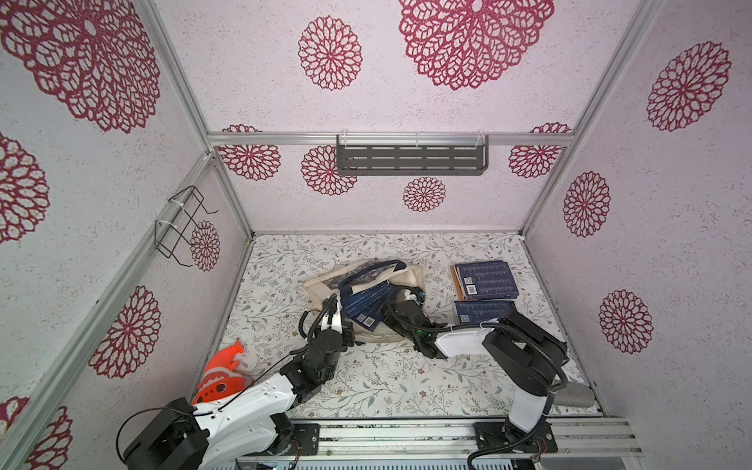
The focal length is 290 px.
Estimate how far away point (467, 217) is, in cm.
124.4
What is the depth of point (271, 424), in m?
0.64
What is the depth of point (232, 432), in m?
0.49
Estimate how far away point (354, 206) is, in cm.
117.8
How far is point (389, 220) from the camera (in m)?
1.25
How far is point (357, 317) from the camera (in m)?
0.96
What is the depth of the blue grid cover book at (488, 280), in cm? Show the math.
Real span ≈ 18.9 cm
Opposite edges: (461, 281), (514, 279)
Span in the image = √((514 - 461)² + (281 - 279)²) = 53 px
Depth = focal length · real span / span in the image = 290 · 18.9 / 53 = 103.4 cm
